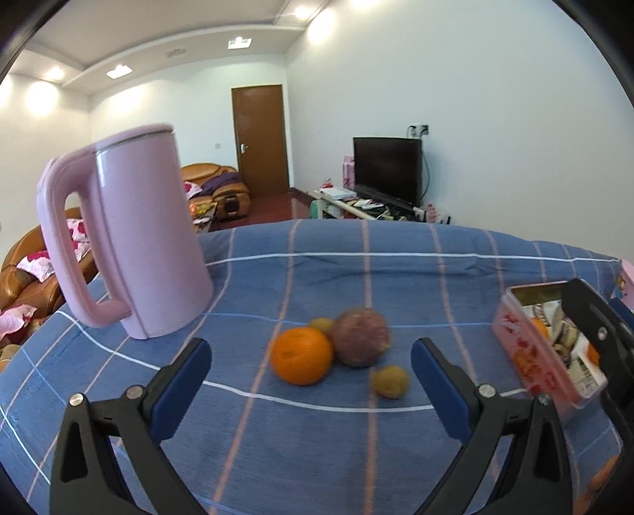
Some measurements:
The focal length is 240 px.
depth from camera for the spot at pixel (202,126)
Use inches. The camera is 127.2 inches from the spot at pixel (202,126).
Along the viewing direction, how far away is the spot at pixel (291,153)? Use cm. Approximately 398.8 centimeters.
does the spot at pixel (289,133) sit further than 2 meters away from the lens Yep
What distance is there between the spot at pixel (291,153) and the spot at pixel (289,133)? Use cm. 38.8 centimeters
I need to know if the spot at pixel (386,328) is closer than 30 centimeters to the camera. Yep
